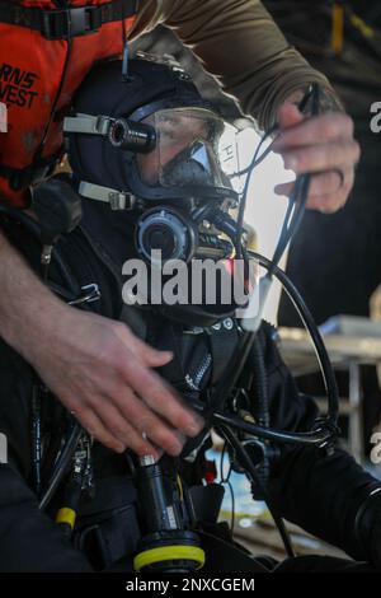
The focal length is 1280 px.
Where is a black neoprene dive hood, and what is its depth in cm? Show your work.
Position in the image: (136, 108)
Endpoints: (121, 190), (140, 59)
Apparent size = sqrt((140 - 121)^2 + (190 - 59)^2) = 132 px
Physical size: about 16.3 cm
Distance from the camera = focal length * physical size / apparent size = 1280 * 16.3 / 132 = 158.1 cm
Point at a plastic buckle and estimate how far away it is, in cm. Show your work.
Position in the image: (70, 22)
Endpoints: (42, 28), (99, 17)
Apparent size = sqrt((99 - 42)^2 + (28 - 17)^2) = 58 px
Physical size: about 7.2 cm
Distance from the camera = focal length * physical size / apparent size = 1280 * 7.2 / 58 = 158.9 cm
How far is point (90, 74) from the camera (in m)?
1.623
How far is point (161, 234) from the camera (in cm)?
148.5
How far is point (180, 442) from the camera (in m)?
1.470
